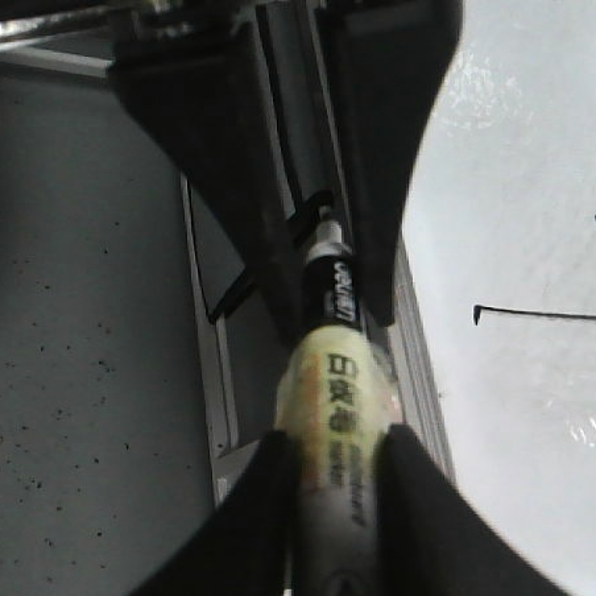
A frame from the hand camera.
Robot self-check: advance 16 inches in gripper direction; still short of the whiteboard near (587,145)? no
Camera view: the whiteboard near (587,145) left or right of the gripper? right
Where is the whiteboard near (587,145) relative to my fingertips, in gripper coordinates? right: 4.8 inches; up: 1.3 inches; forward: 8.4 inches
